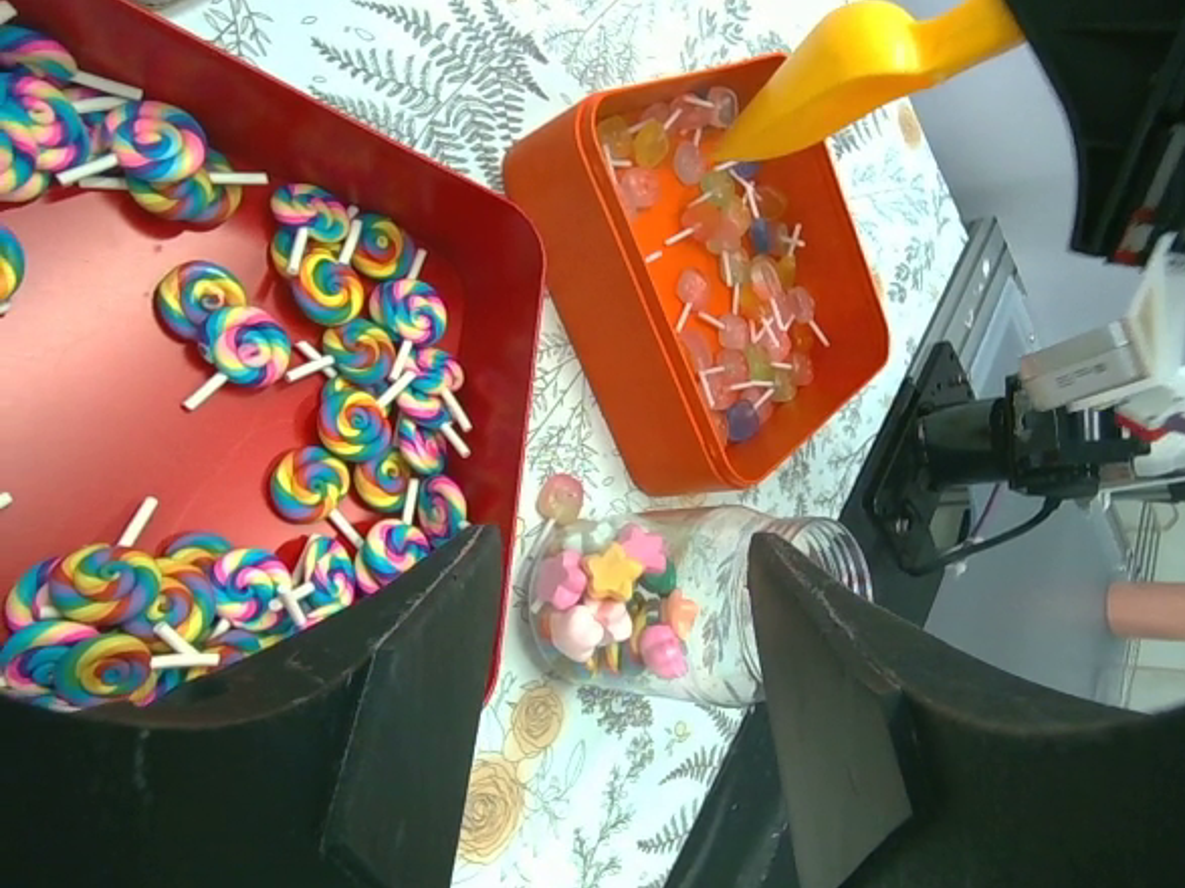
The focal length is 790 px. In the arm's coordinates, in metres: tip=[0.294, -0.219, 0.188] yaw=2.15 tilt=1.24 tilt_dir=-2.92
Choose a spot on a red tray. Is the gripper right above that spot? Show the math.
Red tray: at (95, 432)
Where the gripper would land: (300, 576)
Error right in the picture ≈ -0.059 m
Error up in the picture ≈ 0.040 m
Picture right, in the arm's axes = (cos(yaw), sin(yaw)) = (cos(2.15), sin(2.15)) = (-0.547, 0.837)
Picture up, in the arm's axes = (-sin(yaw), cos(yaw)) = (-0.837, -0.547)
Move = error right · picture right + error up · picture up = -0.059 · (-0.547, 0.837) + 0.040 · (-0.837, -0.547) = (-0.001, -0.071) m
Target = tip + move = (0.294, -0.219) + (-0.001, -0.071) = (0.293, -0.290) m
Distance to move = √((-0.001)² + (-0.071)²) = 0.071 m
Lined up (within 0.02 m)? 0.071 ≥ 0.02, so no
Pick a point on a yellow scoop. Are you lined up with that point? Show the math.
Yellow scoop: at (869, 55)
Where the gripper would land: (300, 576)
Error right in the picture ≈ 0.174 m
Error up in the picture ≈ 0.223 m
Picture right, in the arm's axes = (cos(yaw), sin(yaw)) = (cos(2.15), sin(2.15)) = (-0.547, 0.837)
Picture up, in the arm's axes = (-sin(yaw), cos(yaw)) = (-0.837, -0.547)
Move = error right · picture right + error up · picture up = 0.174 · (-0.547, 0.837) + 0.223 · (-0.837, -0.547) = (-0.282, 0.024) m
Target = tip + move = (0.294, -0.219) + (-0.282, 0.024) = (0.012, -0.195) m
Distance to move = √((-0.282)² + 0.024²) = 0.283 m
Lined up (within 0.02 m)? 0.283 ≥ 0.02, so no
